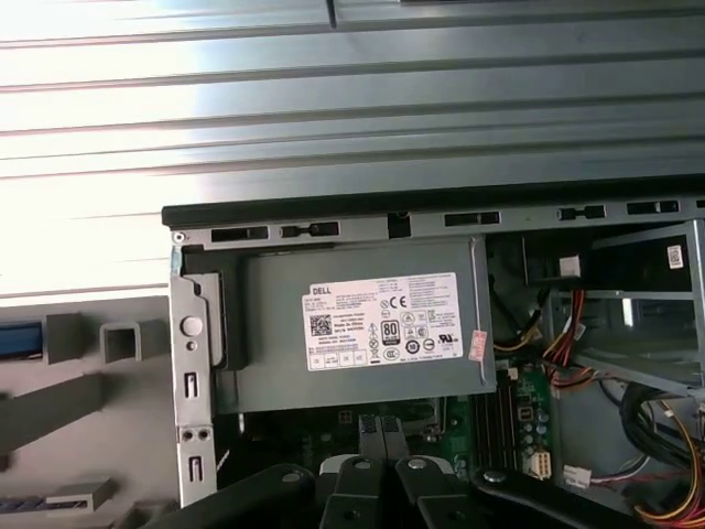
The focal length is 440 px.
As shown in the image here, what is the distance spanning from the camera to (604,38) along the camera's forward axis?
393 mm

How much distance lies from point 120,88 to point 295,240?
0.285 meters

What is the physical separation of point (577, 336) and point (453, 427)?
12.1 cm

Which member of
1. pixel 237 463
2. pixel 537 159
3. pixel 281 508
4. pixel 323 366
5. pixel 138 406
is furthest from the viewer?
pixel 537 159

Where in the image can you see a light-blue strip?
(20, 341)

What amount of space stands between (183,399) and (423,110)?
0.307m

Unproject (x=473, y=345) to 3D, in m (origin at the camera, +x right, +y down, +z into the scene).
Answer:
(0.060, 0.037, 0.217)

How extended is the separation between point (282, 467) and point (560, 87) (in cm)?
40.8

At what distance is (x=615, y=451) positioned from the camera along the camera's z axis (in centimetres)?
36.9

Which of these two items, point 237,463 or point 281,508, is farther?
point 237,463

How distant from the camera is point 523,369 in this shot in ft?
1.170

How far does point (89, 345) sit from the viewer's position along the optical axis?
1.182 ft

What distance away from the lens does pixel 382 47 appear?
385 mm

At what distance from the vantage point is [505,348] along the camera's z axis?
32.6cm

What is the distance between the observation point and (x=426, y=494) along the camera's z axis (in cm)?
9.9

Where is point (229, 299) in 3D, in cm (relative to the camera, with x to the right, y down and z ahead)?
(-5.8, 1.3, 20.4)

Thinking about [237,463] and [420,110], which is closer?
[237,463]

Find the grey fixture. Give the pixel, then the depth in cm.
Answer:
(88, 374), 35.6 cm

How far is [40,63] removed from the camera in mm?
376
